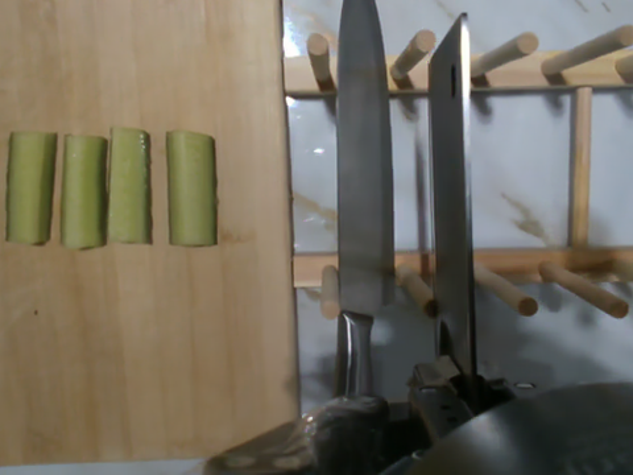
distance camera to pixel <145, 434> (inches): 14.1
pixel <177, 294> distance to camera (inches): 13.7
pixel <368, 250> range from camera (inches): 12.9
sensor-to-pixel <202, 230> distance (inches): 13.0
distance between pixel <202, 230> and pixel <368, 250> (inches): 3.6
